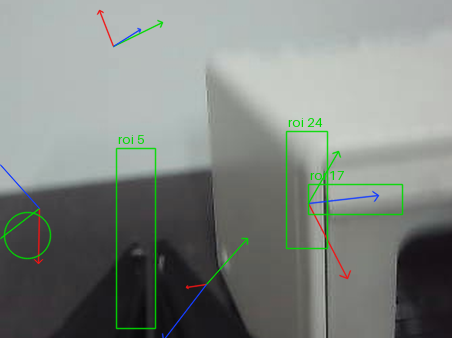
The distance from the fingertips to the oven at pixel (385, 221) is 0.171 m.
